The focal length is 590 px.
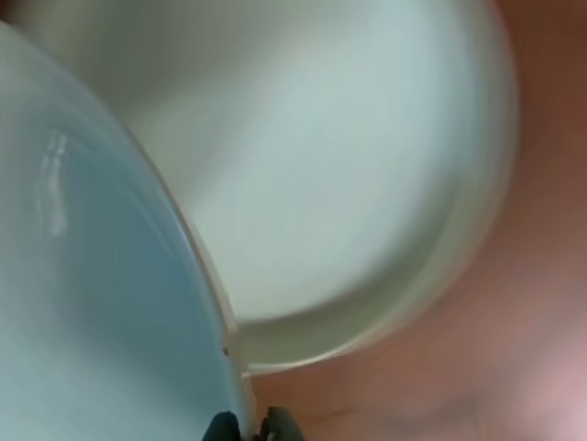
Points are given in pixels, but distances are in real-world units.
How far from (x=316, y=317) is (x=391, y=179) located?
0.203 feet

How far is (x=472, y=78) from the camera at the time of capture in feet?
0.71

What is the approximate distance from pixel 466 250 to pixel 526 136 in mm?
45

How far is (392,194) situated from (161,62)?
0.11m

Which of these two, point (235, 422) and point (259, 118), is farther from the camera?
point (259, 118)

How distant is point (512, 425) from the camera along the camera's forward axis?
23.2 centimetres

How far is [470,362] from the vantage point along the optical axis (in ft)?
0.76

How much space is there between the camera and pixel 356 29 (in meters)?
0.22

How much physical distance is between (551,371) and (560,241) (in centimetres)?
4.9

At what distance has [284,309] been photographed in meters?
0.24

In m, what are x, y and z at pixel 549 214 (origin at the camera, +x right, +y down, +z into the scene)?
(0.091, -0.002, 0.218)

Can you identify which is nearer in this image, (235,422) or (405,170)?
(235,422)

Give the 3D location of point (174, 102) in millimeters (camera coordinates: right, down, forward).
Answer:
(-49, -48, 236)

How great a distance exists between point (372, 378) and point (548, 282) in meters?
0.07

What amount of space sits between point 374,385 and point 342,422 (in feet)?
0.07

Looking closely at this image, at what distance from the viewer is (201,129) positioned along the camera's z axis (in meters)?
0.24

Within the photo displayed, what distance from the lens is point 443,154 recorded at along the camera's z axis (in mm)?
221

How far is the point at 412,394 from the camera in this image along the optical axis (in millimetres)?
237

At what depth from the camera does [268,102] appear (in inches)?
9.05

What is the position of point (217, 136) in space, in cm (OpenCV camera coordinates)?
(-3.1, -3.4, 23.5)
